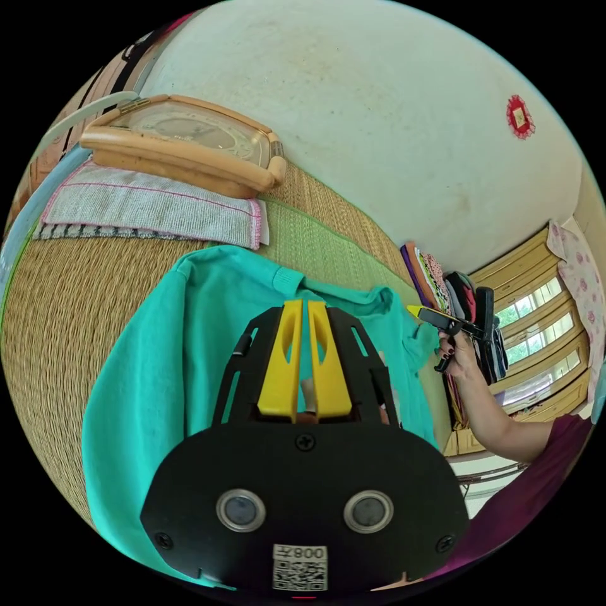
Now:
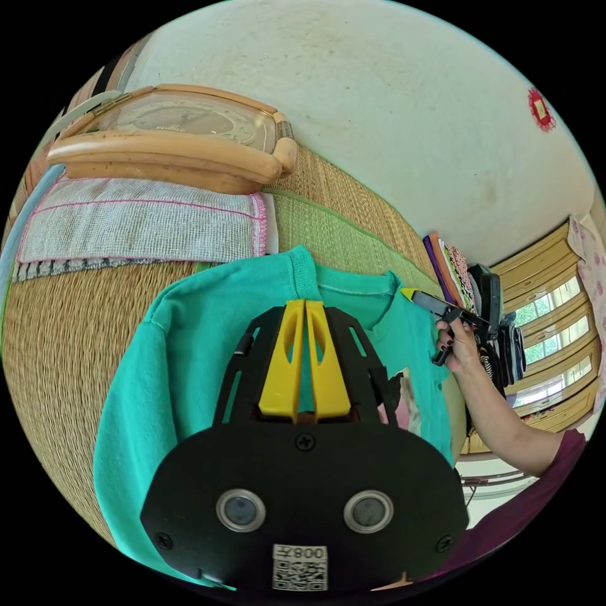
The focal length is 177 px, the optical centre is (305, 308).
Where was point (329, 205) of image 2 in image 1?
[310, 213]
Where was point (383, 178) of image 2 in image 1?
[361, 192]
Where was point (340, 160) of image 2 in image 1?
[323, 176]
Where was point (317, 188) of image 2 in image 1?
[301, 199]
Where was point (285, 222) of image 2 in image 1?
[274, 223]
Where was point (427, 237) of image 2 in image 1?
[404, 246]
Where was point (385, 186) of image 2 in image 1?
[363, 199]
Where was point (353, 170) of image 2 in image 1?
[334, 184]
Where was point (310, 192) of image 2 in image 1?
[296, 201]
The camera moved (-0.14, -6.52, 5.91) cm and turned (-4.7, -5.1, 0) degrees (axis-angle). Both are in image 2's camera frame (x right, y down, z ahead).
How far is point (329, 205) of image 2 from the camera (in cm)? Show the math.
In image 1: (310, 213)
Lens distortion: too large to triangulate
Depth ≈ 39.4 cm
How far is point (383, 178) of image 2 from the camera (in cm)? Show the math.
In image 1: (361, 192)
Lens distortion: too large to triangulate
Depth ≈ 61.4 cm
